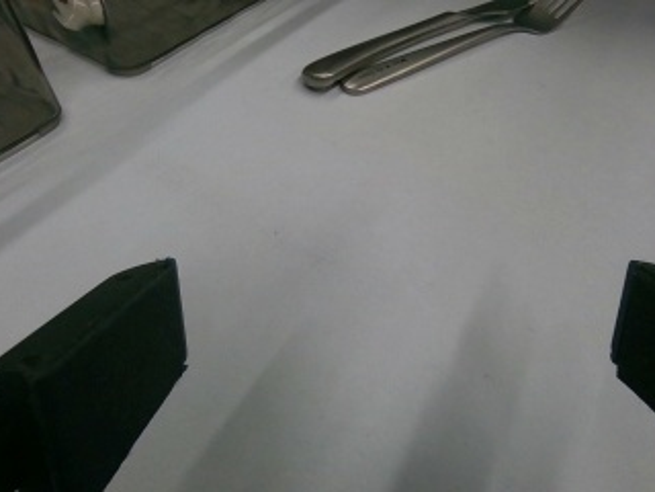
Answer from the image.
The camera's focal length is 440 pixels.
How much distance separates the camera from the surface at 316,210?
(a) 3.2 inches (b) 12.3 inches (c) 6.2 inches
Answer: (c)
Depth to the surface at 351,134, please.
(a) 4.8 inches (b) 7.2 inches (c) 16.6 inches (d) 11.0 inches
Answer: (b)
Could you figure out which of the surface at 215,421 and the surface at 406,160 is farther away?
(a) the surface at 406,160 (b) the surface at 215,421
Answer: (a)
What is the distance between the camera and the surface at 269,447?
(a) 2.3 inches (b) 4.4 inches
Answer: (b)
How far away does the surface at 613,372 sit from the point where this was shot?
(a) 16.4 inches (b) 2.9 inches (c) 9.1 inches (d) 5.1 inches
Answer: (d)
